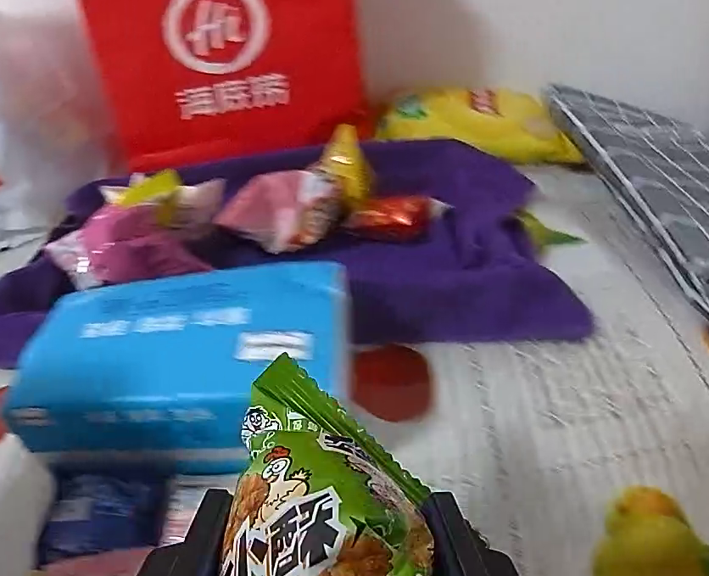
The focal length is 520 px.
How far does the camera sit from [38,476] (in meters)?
0.222

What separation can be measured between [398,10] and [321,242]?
0.287 m

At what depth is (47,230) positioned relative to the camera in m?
0.455

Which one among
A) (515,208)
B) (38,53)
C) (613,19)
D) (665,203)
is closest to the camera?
(665,203)

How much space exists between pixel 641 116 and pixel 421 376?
443 mm

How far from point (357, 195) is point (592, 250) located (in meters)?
0.163

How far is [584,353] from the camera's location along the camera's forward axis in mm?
256

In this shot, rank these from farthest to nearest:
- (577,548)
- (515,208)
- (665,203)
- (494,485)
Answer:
1. (515,208)
2. (665,203)
3. (494,485)
4. (577,548)

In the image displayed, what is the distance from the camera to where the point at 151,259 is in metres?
0.297

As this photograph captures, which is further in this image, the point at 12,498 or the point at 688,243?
the point at 688,243

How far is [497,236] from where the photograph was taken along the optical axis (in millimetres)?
289

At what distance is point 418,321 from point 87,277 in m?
0.195

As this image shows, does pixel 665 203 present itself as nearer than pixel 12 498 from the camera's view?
No

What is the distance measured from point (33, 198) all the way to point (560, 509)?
48.9cm

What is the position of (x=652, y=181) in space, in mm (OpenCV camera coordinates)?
(213, -84, 329)

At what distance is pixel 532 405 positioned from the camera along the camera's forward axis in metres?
0.233

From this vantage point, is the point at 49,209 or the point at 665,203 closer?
the point at 665,203

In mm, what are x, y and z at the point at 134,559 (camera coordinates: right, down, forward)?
(-86, 103, 170)

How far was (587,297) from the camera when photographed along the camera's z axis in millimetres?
291

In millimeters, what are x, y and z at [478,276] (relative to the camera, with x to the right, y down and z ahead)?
(62, -6, 257)

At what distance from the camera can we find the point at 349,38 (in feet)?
1.265

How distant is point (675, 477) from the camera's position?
0.619 feet

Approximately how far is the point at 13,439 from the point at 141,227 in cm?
14.8
